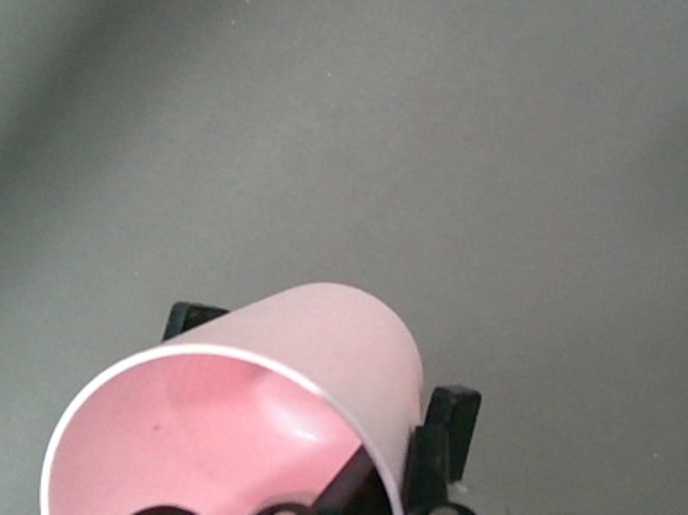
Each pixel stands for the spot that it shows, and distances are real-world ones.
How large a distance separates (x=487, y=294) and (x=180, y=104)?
1.037ft

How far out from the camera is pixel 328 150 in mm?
589

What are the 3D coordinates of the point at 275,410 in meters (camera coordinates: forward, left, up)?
(0.230, 0.022, -0.050)

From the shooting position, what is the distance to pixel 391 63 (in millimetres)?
541

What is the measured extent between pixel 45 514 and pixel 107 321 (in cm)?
61.0

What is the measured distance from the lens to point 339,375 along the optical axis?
15.3 cm

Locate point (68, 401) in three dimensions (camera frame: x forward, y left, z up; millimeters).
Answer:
(819, 305, -161)

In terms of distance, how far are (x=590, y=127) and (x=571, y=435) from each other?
27.8 cm

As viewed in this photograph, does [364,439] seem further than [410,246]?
No

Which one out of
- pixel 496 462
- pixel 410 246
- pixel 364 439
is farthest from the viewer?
pixel 496 462

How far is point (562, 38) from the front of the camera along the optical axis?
487 mm

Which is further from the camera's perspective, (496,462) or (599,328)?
(496,462)

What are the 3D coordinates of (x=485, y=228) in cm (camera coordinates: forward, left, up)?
(56.2, -11.8, 2.4)

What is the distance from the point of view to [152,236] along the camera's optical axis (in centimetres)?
69.0

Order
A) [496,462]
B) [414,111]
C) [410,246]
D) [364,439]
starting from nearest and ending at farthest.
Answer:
1. [364,439]
2. [414,111]
3. [410,246]
4. [496,462]

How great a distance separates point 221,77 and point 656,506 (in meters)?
0.540

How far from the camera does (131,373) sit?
177 millimetres

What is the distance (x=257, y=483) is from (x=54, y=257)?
1.967ft

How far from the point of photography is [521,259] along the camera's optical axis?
56.1cm

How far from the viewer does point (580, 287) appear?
0.551 m

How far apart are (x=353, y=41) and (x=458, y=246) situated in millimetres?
188

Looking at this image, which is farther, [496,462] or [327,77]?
[496,462]

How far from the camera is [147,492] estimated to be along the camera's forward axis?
194 millimetres
